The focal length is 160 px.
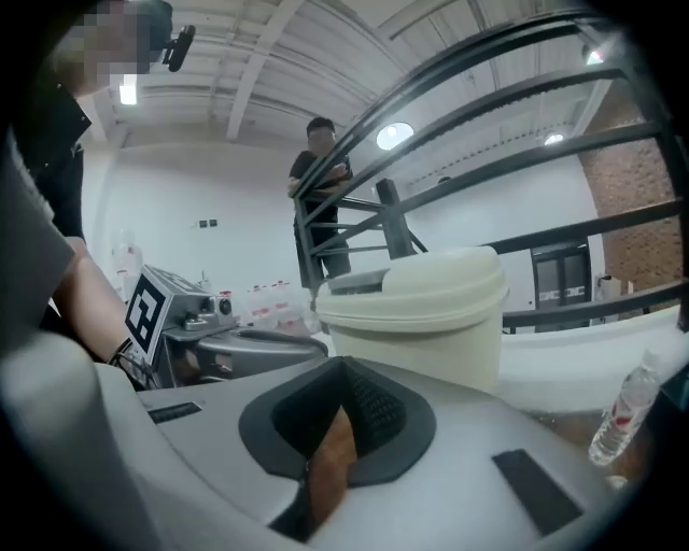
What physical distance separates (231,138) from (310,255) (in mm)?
2835

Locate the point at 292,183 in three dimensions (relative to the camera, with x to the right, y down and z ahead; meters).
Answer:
(-0.353, -0.620, 1.008)

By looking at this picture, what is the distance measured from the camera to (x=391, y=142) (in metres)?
1.941

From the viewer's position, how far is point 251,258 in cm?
204.1

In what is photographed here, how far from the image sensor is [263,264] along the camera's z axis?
2.120 meters

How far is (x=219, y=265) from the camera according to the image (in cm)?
178.7

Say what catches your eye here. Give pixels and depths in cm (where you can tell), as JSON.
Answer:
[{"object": "person", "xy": [324, 195]}, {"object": "bin", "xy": [413, 311], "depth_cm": 12.2}]

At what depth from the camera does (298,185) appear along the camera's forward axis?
3.039ft

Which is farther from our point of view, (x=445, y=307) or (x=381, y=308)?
(x=381, y=308)

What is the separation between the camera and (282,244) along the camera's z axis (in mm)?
2329

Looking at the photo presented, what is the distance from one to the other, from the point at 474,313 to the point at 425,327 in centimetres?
3.8

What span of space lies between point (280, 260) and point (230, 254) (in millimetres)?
686

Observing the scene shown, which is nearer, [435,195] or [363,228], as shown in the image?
[435,195]

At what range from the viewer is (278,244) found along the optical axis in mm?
2291

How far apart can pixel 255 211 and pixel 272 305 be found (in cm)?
139.9

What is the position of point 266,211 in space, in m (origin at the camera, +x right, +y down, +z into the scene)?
(-1.179, -0.950, 2.261)

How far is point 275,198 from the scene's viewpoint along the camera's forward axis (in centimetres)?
236.5

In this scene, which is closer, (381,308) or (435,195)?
(381,308)
